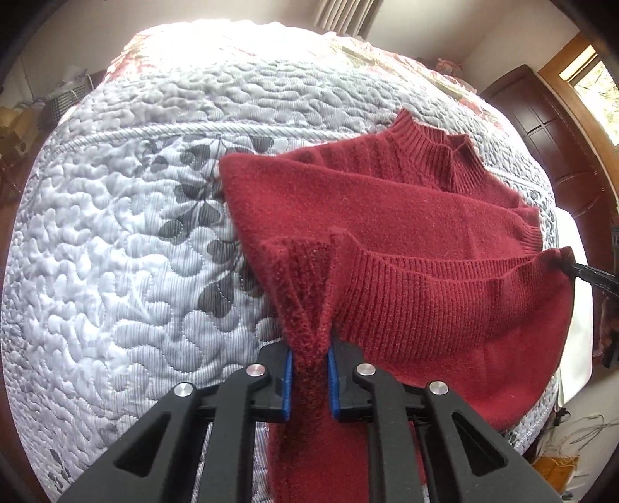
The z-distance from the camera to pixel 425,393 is 6.7 centimeters.
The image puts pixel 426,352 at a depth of 15.4 centimeters.
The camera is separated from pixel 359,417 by 6.7 centimeters.
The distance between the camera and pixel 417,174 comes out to 22.1 centimeters.
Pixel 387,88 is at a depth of 23.9 centimeters.
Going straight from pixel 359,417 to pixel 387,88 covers 34.3 centimeters.
